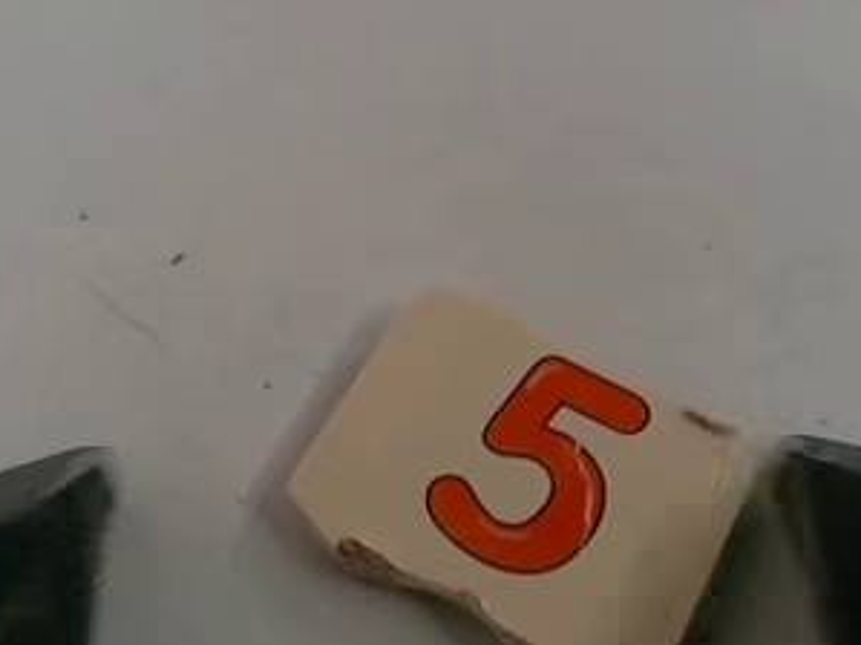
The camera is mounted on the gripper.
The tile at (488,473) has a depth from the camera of 98 mm.
